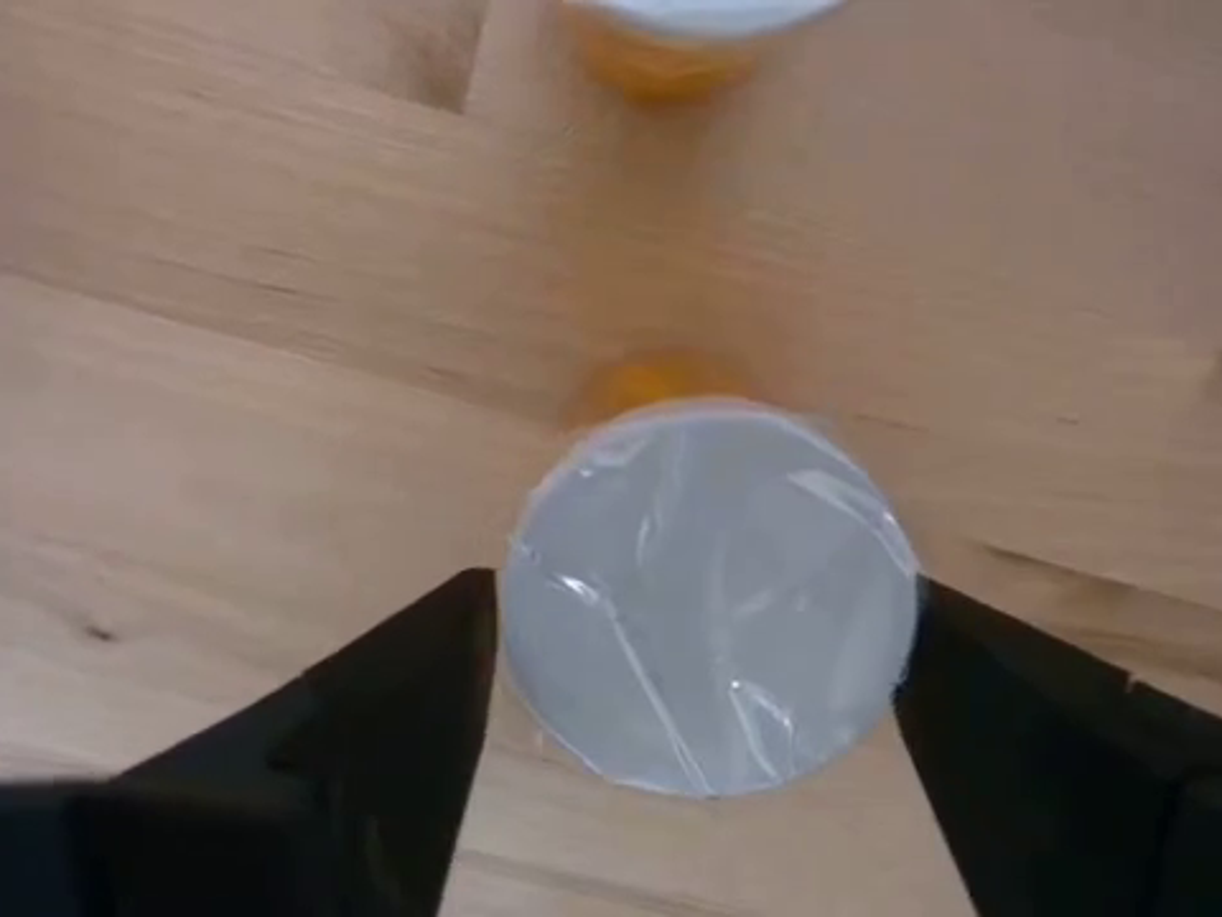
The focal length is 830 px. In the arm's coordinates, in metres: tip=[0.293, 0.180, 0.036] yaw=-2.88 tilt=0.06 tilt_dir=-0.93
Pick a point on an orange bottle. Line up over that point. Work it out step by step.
Orange bottle: at (706, 625)
Where the gripper would land: (695, 595)
Gap right in the image ≈ 0.000 m
Gap up in the image ≈ 0.006 m (as if seen from straight overhead; perspective puts the point's pixel below the landing spot)
Image right, in the arm's axes = (cos(yaw), sin(yaw)) = (cos(-2.88), sin(-2.88)) = (-0.966, -0.259)
Image up, in the arm's axes = (-sin(yaw), cos(yaw)) = (0.259, -0.966)
Move = gap right × image right + gap up × image up = 0.000 × (-0.966, -0.259) + 0.006 × (0.259, -0.966) = (0.002, -0.006) m
New position = tip + move = (0.293, 0.180) + (0.002, -0.006) = (0.295, 0.174) m
Length of the move = √(0.002² + (-0.006)²) = 0.006 m
Lined up before moving (within 0.02 m)? 0.006 < 0.02, so yes
